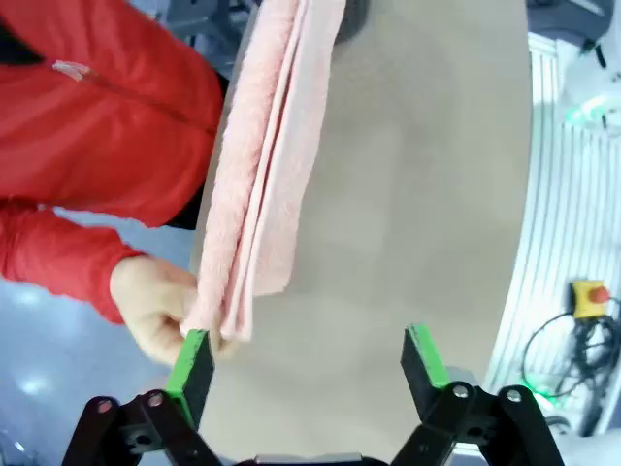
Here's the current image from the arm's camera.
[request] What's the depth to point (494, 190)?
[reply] ~56.9cm
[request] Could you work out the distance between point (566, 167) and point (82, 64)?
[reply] ~95.8cm
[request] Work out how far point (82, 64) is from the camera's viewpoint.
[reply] ~36.4cm
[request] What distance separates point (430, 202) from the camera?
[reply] ~59.1cm
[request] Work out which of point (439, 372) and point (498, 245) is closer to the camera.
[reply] Point (439, 372)
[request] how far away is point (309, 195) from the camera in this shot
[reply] ~63.0cm
